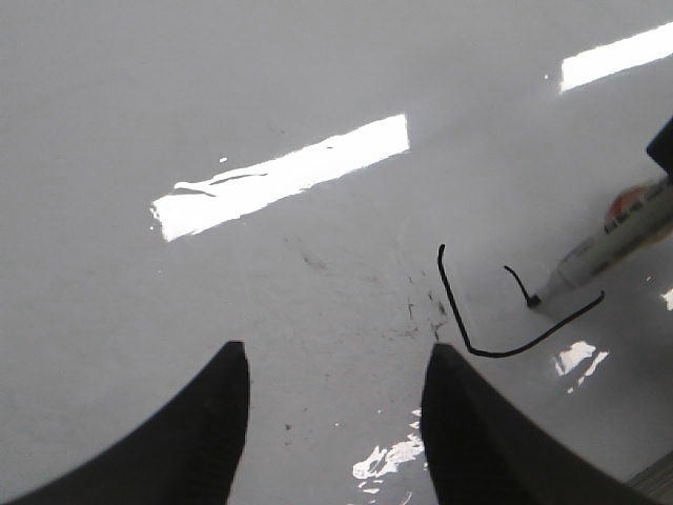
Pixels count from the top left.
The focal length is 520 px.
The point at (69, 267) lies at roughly 22.1 cm from the camera.
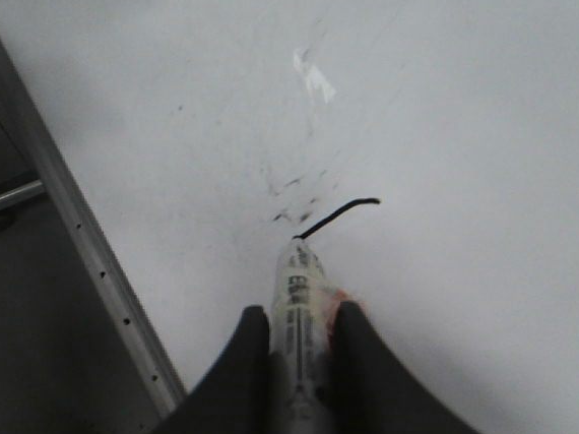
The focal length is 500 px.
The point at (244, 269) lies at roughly 21.7 cm from the camera.
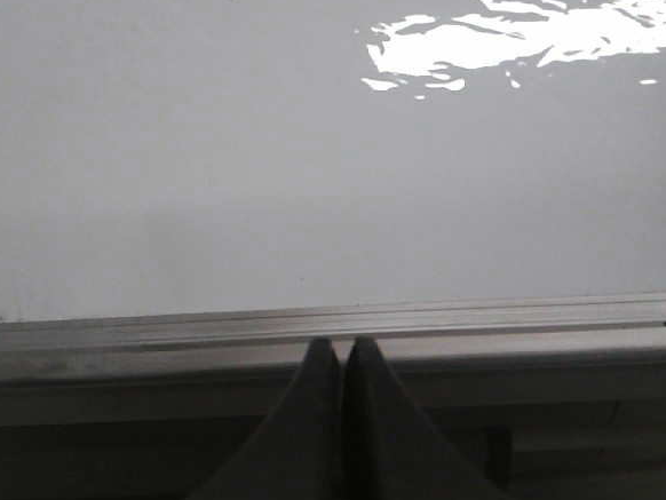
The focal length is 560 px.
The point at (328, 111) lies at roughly 19.4 cm from the camera.
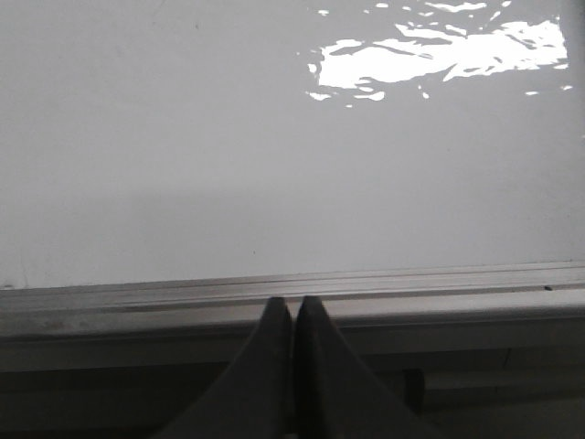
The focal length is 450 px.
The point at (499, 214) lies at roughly 18.4 cm from the camera.
